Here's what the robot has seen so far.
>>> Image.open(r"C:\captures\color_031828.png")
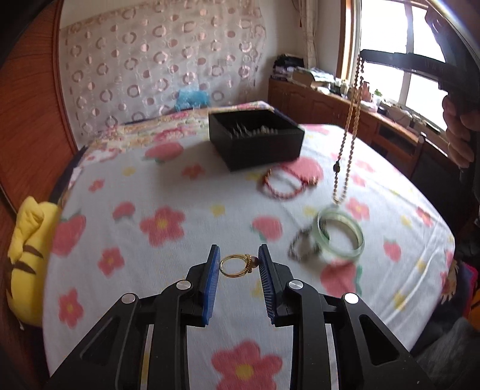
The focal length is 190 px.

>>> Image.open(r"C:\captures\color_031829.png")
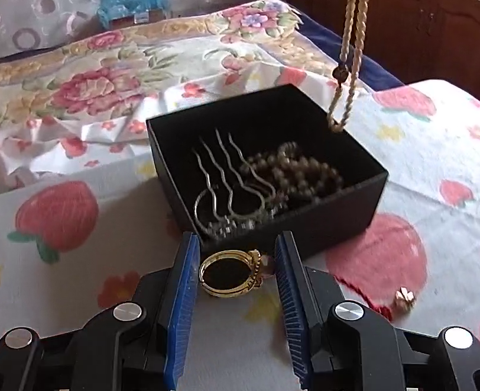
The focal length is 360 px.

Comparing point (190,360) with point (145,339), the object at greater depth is point (190,360).
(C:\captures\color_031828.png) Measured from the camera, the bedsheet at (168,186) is 25 centimeters away.
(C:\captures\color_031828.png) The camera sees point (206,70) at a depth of 163 centimeters.
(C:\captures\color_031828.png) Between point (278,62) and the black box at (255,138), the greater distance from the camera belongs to point (278,62).
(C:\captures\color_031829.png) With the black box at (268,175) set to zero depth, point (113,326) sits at -20 centimeters.
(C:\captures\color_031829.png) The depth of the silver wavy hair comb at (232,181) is 28 centimeters.
